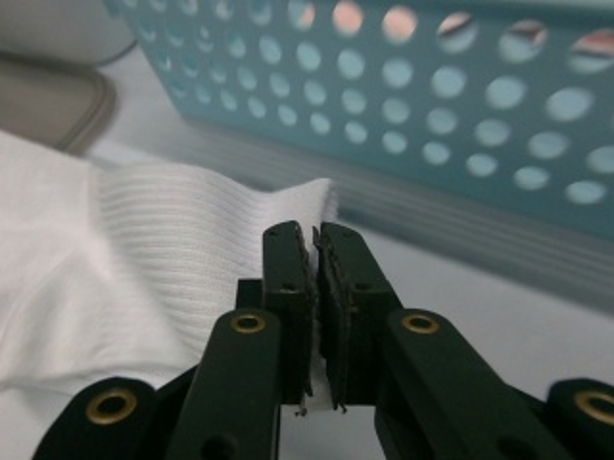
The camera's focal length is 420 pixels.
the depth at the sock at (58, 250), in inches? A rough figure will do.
6in
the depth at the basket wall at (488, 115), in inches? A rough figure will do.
5in
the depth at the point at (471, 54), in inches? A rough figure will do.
4in
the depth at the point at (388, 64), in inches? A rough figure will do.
5in
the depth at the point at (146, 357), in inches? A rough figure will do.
5in
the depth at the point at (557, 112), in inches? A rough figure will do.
4in
